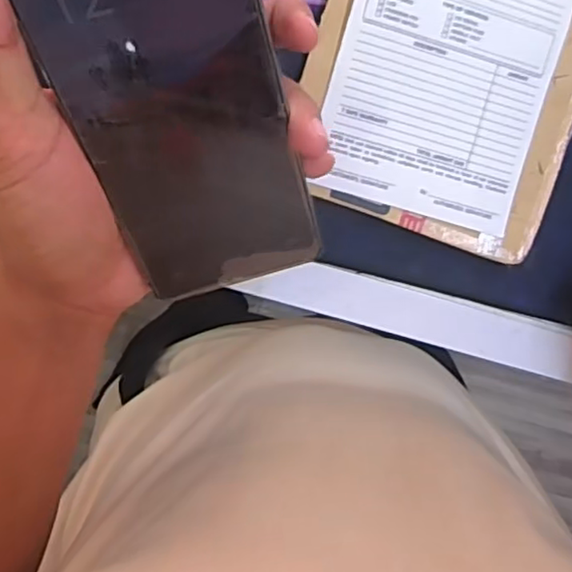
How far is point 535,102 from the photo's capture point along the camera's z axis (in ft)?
0.984

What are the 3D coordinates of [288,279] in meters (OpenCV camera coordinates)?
(0.002, -0.004, 0.331)

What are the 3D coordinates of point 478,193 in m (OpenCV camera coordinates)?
(0.098, -0.048, 0.310)

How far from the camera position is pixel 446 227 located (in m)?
0.313

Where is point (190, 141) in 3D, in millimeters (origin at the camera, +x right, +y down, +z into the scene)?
(-36, -55, 238)

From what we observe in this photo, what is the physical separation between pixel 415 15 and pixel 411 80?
0.101ft

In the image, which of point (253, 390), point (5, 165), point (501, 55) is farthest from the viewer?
point (253, 390)

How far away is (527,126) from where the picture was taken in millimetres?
303

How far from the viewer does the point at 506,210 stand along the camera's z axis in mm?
311

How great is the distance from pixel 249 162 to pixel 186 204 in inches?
1.25

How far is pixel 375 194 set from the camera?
1.020 ft

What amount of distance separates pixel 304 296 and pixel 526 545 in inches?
5.98

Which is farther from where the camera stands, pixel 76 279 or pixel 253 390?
pixel 253 390

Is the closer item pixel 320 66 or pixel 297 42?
pixel 297 42

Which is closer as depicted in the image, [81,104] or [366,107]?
[81,104]

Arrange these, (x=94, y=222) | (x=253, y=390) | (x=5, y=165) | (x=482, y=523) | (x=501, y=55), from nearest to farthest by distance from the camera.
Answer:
(x=5, y=165) → (x=94, y=222) → (x=482, y=523) → (x=501, y=55) → (x=253, y=390)

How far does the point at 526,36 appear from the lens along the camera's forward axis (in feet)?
0.962

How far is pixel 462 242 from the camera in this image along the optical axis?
0.314 meters

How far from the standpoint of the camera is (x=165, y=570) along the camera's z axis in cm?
23.0

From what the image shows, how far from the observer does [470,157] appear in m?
0.307

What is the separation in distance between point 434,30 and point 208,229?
0.483 feet

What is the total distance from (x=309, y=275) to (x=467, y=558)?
0.149 m

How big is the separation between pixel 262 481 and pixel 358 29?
0.689 ft
